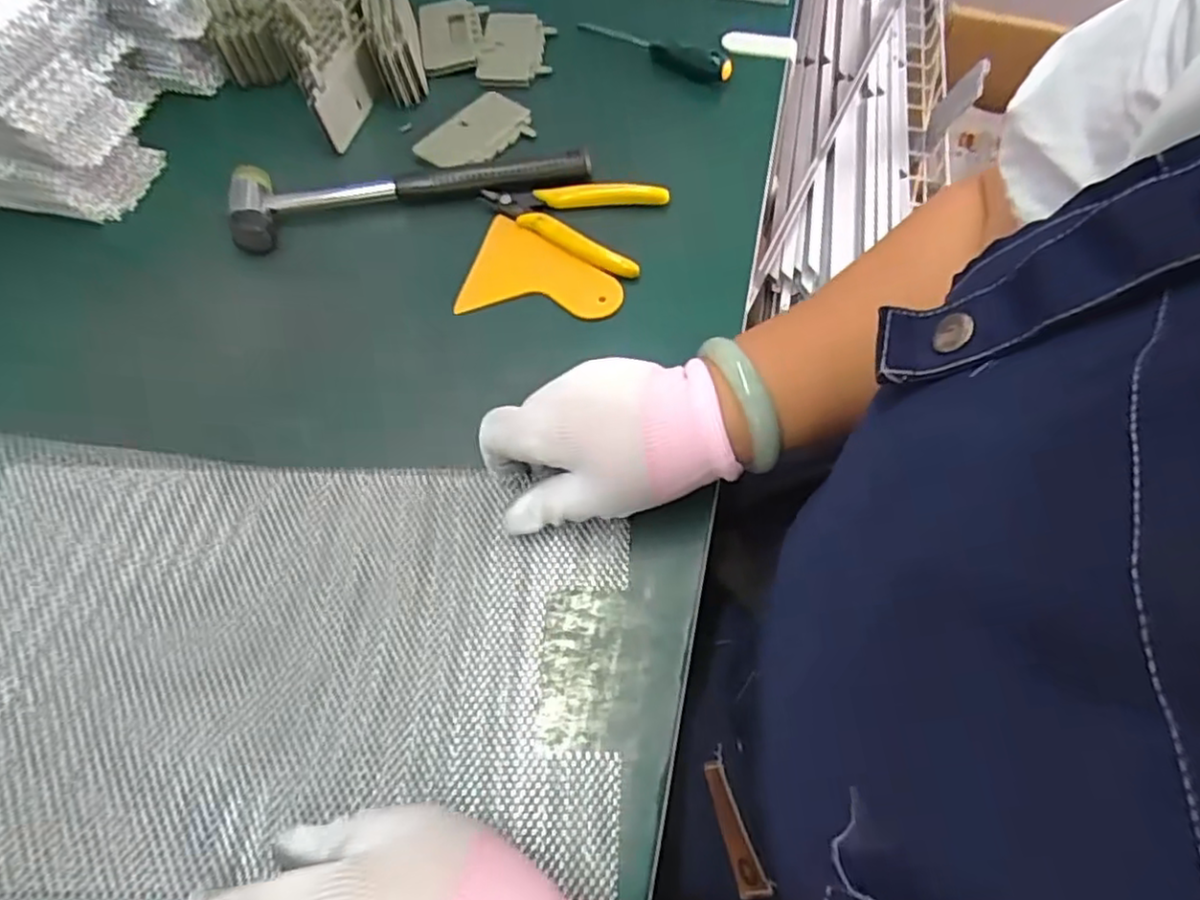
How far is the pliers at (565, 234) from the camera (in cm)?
46.5
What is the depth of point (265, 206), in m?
0.455
